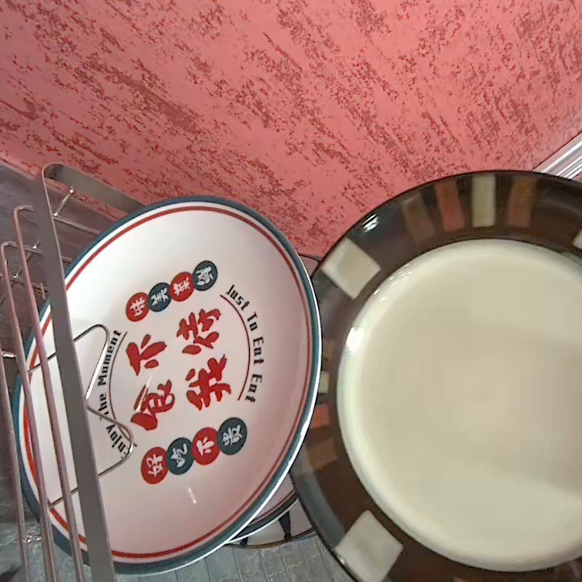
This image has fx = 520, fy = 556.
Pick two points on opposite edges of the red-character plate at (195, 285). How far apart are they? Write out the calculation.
True size ≈ 18.9 cm
Edges: (173, 200), (233, 537)
Apparent size = sqrt((233 - 173)^2 + (537 - 200)^2) = 342 px
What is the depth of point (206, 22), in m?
0.46
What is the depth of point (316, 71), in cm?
54.0
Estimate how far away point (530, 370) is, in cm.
27.7
